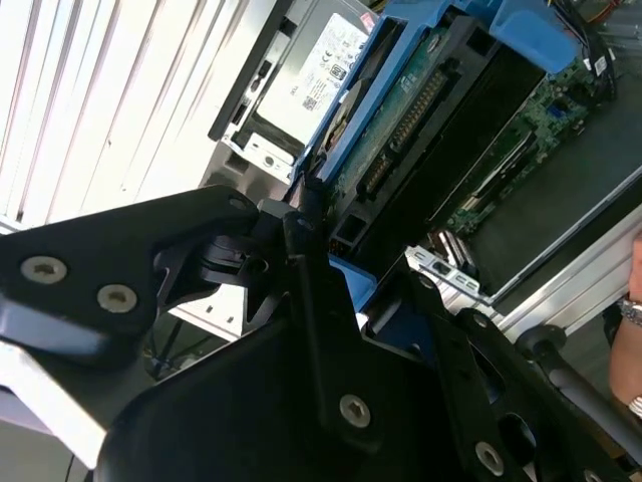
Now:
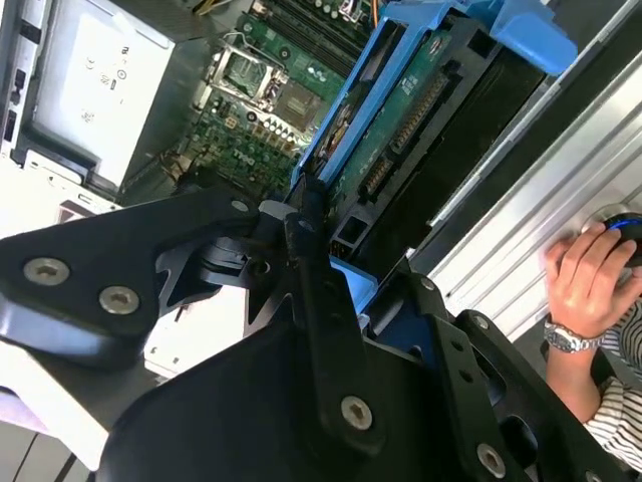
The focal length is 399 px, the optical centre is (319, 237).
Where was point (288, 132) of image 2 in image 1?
hidden
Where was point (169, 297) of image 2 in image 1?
on the gripper
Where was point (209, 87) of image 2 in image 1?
hidden
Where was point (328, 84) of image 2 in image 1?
hidden
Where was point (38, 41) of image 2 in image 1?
[292, 36]
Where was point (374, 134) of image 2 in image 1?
moved
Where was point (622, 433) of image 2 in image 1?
out of view
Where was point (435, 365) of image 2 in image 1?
on the gripper
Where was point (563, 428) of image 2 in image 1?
on the gripper
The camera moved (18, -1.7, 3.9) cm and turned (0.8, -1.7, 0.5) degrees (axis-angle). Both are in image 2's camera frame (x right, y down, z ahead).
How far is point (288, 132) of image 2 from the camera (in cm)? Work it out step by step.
Same point in image 1: hidden, so can't triangulate
Estimated depth ≈ 44.2 cm
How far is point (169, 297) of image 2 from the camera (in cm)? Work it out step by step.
Same point in image 1: it moves with the camera, so can't triangulate
Estimated depth ≈ 10.0 cm
